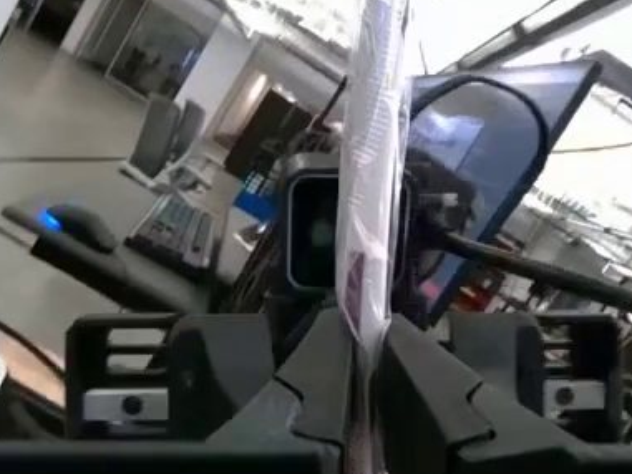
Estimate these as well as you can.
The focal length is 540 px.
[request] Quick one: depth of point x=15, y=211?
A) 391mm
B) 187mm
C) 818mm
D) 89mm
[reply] C
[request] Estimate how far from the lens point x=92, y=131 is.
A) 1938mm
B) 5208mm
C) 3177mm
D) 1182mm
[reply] B
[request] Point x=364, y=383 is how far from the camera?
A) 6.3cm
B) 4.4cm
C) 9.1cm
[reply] C
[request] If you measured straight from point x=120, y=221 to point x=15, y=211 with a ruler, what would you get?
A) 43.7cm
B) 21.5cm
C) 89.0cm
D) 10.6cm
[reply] B
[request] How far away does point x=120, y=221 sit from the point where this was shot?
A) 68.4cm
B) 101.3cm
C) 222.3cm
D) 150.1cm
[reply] B
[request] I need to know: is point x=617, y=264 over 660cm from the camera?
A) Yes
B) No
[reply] B
